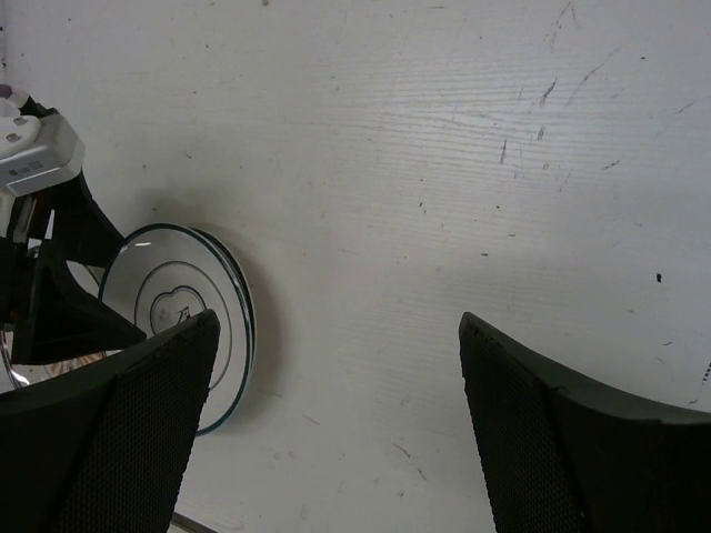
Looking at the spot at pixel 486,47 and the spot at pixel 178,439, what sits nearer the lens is the spot at pixel 178,439.
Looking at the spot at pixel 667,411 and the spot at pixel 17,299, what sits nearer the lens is the spot at pixel 667,411.
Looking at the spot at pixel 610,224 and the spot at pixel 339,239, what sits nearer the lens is the spot at pixel 610,224.
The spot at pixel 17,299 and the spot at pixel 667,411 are thirty-five centimetres apart.
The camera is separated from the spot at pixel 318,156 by thirty-five centimetres.
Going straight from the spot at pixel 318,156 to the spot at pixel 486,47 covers fourteen centimetres.
